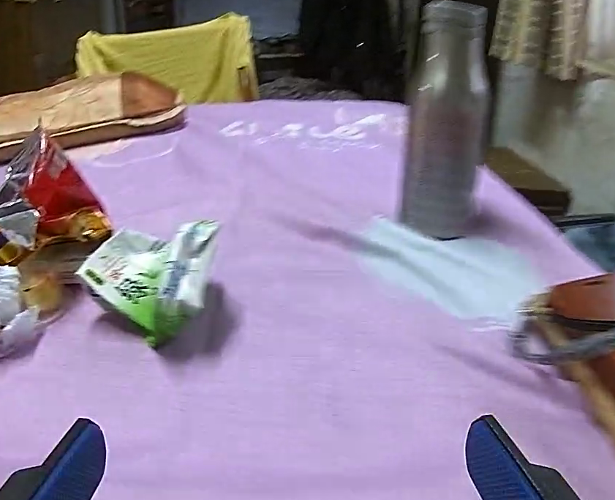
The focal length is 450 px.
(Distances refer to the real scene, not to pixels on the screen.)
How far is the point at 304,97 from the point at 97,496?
9.981 ft

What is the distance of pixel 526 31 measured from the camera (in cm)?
116.8

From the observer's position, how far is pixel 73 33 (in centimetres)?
246.7

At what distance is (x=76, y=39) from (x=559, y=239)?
3.148m

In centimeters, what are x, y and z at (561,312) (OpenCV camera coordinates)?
(15.2, 3.4, 23.6)

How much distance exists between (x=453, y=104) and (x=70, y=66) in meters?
2.902

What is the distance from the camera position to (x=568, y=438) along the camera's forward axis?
19.4 cm

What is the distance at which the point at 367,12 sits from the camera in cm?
230.9

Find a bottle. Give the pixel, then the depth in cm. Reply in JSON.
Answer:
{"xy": [445, 119], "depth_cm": 36.1}

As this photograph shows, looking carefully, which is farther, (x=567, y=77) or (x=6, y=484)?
(x=567, y=77)

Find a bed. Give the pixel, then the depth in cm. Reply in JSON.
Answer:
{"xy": [286, 457], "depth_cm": 19.7}

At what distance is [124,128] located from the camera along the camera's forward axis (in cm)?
73.3

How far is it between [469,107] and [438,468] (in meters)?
0.289

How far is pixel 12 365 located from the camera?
0.799 feet

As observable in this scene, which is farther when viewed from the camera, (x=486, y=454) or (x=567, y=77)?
(x=567, y=77)

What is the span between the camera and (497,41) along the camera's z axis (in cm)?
131.4

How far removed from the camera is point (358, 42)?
2394 mm

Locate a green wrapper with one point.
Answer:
[153, 281]

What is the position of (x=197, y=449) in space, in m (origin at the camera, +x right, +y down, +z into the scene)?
(-0.054, 0.097, 0.199)

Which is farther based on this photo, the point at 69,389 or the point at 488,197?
the point at 488,197
